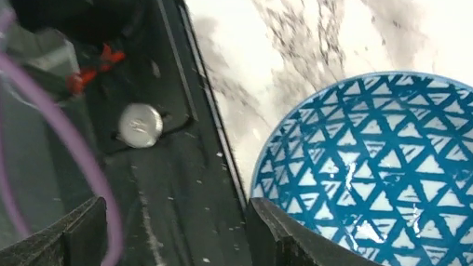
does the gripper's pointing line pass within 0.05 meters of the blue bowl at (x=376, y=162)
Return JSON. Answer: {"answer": false}
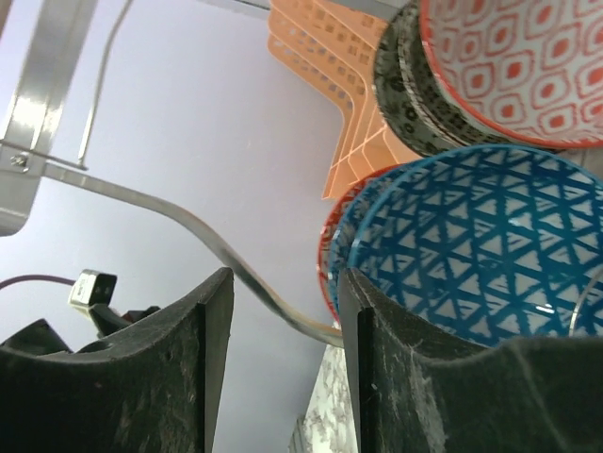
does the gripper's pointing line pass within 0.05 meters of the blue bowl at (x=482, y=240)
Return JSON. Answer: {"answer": false}
